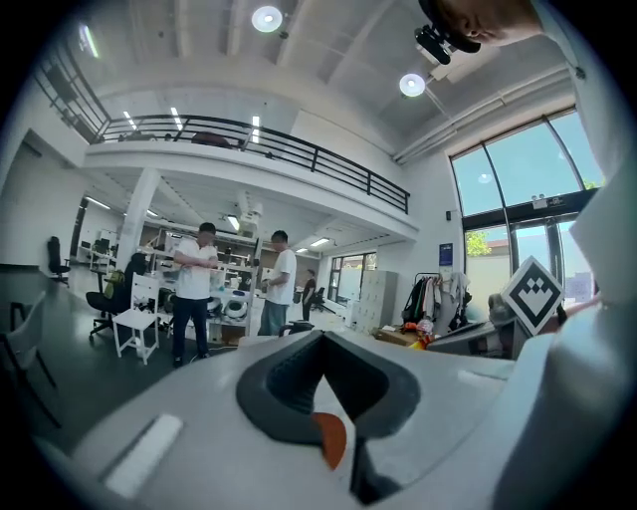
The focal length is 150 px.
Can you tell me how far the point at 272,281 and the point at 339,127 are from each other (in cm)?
380.4

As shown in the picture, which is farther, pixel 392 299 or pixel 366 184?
pixel 392 299

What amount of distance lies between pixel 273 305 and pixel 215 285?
104.5cm

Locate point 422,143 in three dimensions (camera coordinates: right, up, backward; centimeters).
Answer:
(258.1, 286.9, -282.1)

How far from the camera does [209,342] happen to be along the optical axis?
1.79 meters

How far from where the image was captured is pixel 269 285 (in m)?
1.78

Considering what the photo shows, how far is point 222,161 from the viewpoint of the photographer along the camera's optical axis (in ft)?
5.81

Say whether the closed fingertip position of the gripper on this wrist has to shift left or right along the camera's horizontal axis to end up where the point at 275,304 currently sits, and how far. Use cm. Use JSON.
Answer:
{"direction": "left", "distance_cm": 55.1}

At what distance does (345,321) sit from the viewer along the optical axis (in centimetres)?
450.0

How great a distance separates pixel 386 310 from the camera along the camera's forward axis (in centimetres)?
336.9

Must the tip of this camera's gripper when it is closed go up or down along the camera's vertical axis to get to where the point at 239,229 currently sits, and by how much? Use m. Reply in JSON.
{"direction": "up", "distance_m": 0.454}

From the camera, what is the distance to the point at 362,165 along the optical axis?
3.09 metres

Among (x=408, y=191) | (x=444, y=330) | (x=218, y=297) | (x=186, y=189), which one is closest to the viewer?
(x=218, y=297)

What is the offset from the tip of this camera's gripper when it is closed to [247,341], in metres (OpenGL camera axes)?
(-0.454, -0.461, -0.692)

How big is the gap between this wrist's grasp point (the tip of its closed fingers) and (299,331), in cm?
66.2

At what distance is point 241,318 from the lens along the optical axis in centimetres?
190.0

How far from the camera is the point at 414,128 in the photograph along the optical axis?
3.17 m

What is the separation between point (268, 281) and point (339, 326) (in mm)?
3297

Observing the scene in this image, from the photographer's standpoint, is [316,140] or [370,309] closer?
[316,140]

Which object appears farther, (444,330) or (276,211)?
(276,211)

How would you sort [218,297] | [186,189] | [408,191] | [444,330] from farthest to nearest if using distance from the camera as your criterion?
[408,191], [186,189], [444,330], [218,297]

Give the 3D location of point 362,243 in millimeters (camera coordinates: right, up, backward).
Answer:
(1433, 468, -4930)

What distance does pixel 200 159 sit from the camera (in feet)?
5.39

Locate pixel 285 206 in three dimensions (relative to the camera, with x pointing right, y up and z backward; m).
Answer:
(-0.780, 1.136, -3.216)

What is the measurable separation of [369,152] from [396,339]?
4.04m

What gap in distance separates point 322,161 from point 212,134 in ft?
7.05

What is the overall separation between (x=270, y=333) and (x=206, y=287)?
36.29 inches
